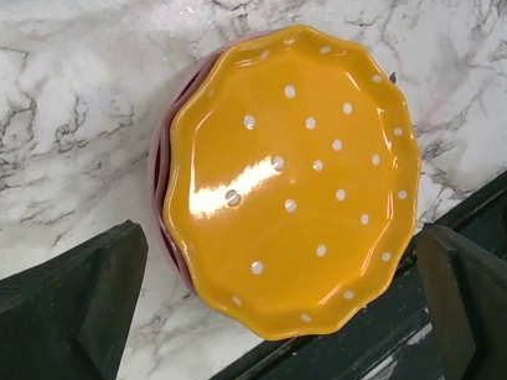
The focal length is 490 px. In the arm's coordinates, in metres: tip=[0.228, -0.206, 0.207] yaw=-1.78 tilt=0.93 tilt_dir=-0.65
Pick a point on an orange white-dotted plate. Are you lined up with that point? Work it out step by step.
Orange white-dotted plate: at (291, 199)
Going straight down, the gripper lands at: (170, 197)
Offset right in the image ≈ 0.083 m
Offset up in the image ≈ -0.007 m
Image right, in the arm's axes = (cos(yaw), sin(yaw)) = (cos(-1.78), sin(-1.78)) = (-0.208, -0.978)
Image up, in the arm's axes = (-sin(yaw), cos(yaw)) = (0.978, -0.208)
Move = offset right × image right + offset up × image up = 0.083 × (-0.208, -0.978) + (-0.007) × (0.978, -0.208) = (-0.024, -0.080) m
New position = tip + move = (0.228, -0.206) + (-0.024, -0.080) = (0.204, -0.286) m
Length of the move = √((-0.024)² + (-0.080)²) = 0.084 m
Lined up (within 0.02 m)? 0.084 ≥ 0.02, so no
